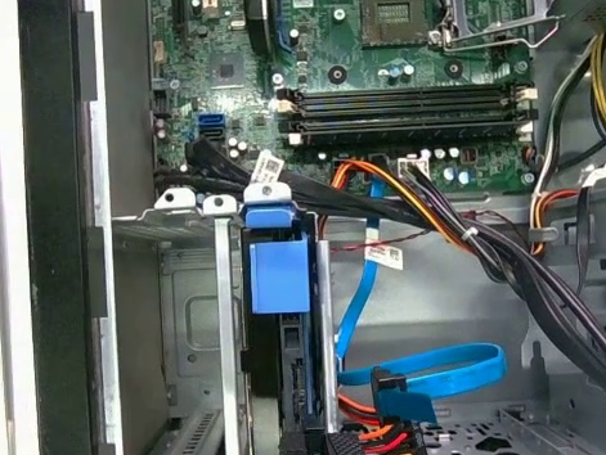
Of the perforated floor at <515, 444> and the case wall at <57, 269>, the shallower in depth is the case wall.
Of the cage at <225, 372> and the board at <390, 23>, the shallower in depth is the cage.
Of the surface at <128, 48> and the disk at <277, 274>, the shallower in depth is the disk at <277, 274>.
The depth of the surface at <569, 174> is 34.4 centimetres.
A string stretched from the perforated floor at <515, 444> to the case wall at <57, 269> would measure 26.5 centimetres.
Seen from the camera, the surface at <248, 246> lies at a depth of 19.0 centimetres.
